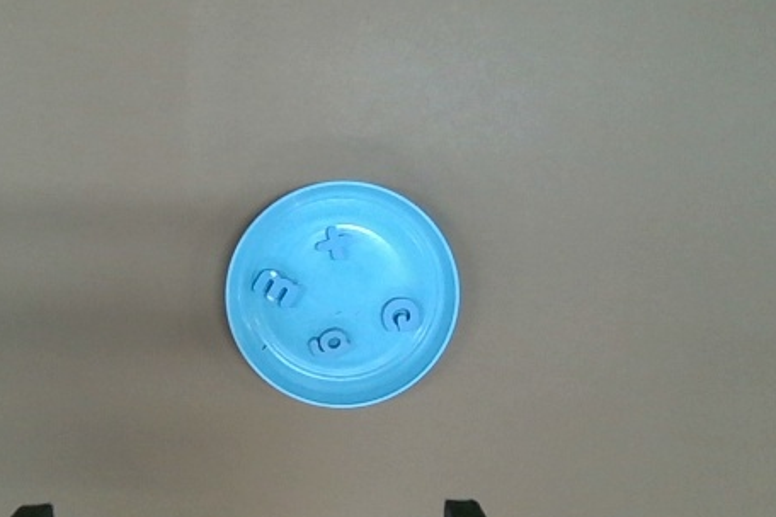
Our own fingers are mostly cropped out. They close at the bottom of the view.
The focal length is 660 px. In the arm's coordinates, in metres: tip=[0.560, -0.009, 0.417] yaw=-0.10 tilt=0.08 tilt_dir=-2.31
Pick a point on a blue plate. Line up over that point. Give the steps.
Blue plate: pixel (344, 278)
Spot straight below the gripper: (299, 254)
Offset right in the image ≈ 0.039 m
Offset up in the image ≈ -0.021 m
Image right, in the arm's axes = (cos(yaw), sin(yaw)) = (cos(-0.10), sin(-0.10)) = (0.995, -0.100)
Image up, in the arm's axes = (-sin(yaw), cos(yaw)) = (0.100, 0.995)
Move = offset right × image right + offset up × image up = 0.039 × (0.995, -0.100) + (-0.021) × (0.100, 0.995) = (0.037, -0.025) m
Goal = tip + move = (0.560, -0.009) + (0.037, -0.025) = (0.597, -0.034) m
Length of the move = √(0.037² + (-0.025)²) = 0.045 m
Lined up before the move (within 0.02 m)? 0.045 ≥ 0.02, so no
